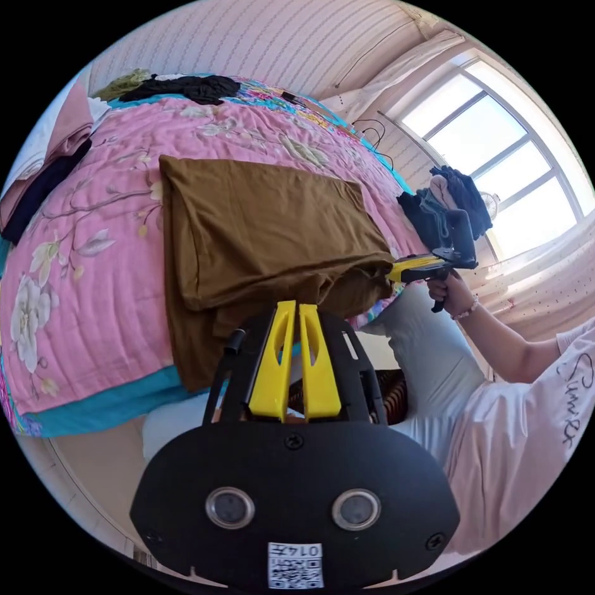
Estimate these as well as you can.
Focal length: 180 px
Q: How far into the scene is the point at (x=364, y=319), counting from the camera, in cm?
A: Around 41.3 centimeters.
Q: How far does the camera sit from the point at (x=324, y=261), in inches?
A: Approximately 12.1 inches.
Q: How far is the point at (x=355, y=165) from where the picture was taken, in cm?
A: Its depth is about 64.7 centimeters.
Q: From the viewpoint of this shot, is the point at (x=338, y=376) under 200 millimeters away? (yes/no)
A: yes
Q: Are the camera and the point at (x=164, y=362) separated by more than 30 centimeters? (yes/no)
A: no
